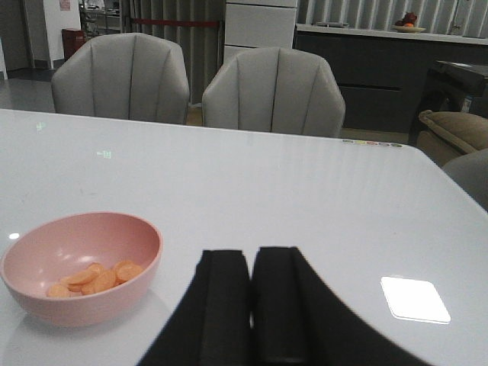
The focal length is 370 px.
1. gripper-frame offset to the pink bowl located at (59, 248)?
Left: 18.7 centimeters, down: 13.2 centimeters, forward: 23.0 centimeters.
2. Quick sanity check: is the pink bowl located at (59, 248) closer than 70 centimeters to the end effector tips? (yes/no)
Yes.
